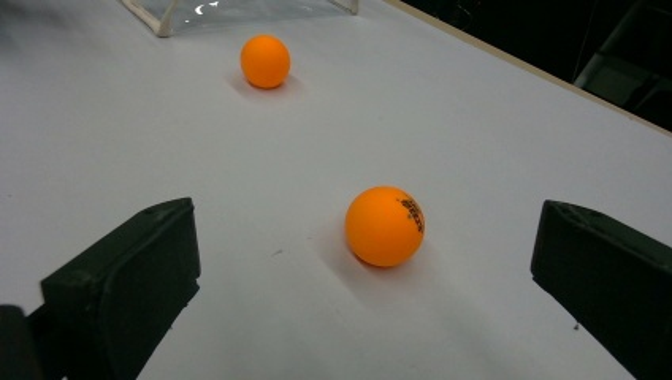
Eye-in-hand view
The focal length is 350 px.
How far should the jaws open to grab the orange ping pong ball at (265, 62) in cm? 3.6 cm
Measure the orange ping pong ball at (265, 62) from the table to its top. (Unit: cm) 3.5 cm
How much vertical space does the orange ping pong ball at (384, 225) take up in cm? 3.9 cm
